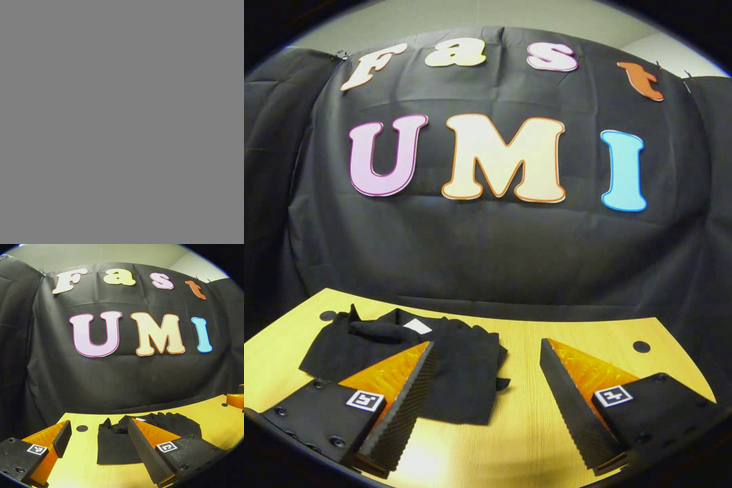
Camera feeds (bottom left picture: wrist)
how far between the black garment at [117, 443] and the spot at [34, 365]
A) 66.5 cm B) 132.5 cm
A
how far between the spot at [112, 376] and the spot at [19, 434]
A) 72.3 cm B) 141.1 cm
A
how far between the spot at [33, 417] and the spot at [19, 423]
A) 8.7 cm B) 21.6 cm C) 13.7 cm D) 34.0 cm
C
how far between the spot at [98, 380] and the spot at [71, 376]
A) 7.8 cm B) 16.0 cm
B
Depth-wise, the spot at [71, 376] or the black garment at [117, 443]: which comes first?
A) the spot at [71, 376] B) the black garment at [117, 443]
B
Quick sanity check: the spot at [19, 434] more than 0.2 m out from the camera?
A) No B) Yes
B
